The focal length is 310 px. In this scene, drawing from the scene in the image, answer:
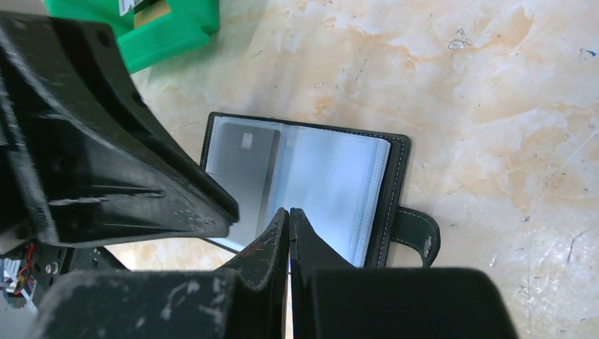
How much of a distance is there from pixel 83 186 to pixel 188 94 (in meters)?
0.149

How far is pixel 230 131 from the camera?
0.232 meters

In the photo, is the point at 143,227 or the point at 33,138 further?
the point at 143,227

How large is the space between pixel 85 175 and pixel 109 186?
1.1cm

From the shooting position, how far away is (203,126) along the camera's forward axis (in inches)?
10.18

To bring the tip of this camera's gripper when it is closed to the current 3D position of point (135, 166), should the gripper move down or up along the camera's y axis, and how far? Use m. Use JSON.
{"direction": "up", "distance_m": 0.023}

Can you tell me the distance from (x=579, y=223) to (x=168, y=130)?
0.960 feet

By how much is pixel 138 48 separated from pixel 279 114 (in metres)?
0.130

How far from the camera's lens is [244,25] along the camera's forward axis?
0.243m

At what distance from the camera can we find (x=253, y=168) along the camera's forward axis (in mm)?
219

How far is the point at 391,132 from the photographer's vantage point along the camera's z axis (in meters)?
0.185

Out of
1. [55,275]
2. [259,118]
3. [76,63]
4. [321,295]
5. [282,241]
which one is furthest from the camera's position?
[55,275]

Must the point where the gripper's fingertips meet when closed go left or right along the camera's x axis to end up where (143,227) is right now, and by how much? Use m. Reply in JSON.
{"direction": "left", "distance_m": 0.072}

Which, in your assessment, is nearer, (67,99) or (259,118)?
(67,99)

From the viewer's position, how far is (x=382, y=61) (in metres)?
0.190

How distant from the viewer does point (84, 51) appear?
14.5 centimetres

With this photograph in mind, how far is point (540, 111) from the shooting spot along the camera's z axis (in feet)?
0.496

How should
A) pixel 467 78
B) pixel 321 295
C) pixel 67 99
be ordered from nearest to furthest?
pixel 321 295 → pixel 67 99 → pixel 467 78

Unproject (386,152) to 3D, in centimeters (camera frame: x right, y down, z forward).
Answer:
(5.0, -1.1, 17.7)

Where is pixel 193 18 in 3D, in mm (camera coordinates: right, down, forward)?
(-76, -109, 217)

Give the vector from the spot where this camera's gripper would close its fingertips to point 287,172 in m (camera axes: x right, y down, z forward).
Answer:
(-0.005, -0.020, 0.057)

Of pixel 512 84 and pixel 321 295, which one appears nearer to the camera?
pixel 321 295

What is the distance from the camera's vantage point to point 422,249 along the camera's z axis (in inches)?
6.71

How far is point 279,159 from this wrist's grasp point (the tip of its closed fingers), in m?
0.068

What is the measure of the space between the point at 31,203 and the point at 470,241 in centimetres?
21.3

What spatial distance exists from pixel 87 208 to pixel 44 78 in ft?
0.199

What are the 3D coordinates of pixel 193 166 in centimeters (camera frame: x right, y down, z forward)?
(-5.4, -0.3, 15.7)
